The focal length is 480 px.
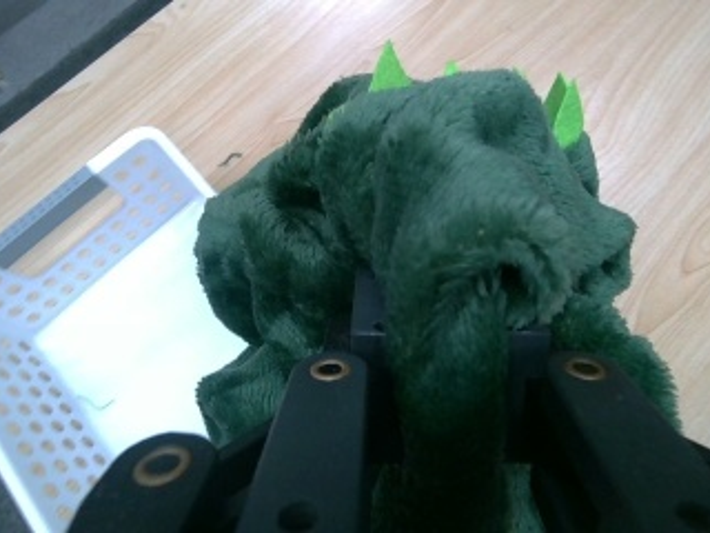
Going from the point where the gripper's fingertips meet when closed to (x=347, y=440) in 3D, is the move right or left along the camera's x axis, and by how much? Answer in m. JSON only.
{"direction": "left", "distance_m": 0.016}

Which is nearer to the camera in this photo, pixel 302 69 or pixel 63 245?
pixel 63 245

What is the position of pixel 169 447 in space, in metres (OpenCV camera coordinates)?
(-0.024, 0.024, 0.064)

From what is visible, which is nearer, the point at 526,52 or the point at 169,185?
the point at 169,185

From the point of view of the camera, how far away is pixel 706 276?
296mm

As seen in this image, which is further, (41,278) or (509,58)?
(509,58)

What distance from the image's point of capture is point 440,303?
2.97 inches

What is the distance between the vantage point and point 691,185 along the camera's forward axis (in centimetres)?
31.6

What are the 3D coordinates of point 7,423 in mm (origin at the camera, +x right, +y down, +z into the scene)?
(-186, 84, 267)

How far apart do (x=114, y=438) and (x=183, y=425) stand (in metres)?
0.05

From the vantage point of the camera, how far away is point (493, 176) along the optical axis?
0.07 m

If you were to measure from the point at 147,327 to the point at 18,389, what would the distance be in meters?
0.08

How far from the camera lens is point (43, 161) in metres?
0.40

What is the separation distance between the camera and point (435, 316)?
76mm

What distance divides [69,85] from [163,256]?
19.6 cm

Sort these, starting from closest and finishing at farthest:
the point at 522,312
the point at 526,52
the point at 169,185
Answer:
the point at 522,312 → the point at 169,185 → the point at 526,52

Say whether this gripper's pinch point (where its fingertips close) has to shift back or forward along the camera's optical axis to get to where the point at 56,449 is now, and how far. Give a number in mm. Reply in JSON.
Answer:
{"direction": "forward", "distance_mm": 166}

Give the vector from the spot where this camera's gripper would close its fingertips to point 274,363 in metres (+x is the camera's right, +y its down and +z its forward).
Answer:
(-0.036, 0.017, 0.012)

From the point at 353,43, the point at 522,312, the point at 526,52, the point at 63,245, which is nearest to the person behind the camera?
the point at 522,312

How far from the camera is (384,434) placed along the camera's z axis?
83 millimetres

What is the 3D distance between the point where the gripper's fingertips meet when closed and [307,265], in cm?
2.7

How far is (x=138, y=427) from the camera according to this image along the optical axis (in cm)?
32.0

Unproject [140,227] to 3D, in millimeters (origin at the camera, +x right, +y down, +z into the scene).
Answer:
(-151, -27, 348)

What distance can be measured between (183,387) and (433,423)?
0.28 metres

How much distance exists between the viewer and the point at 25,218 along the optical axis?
0.29 meters

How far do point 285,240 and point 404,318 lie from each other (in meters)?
0.05
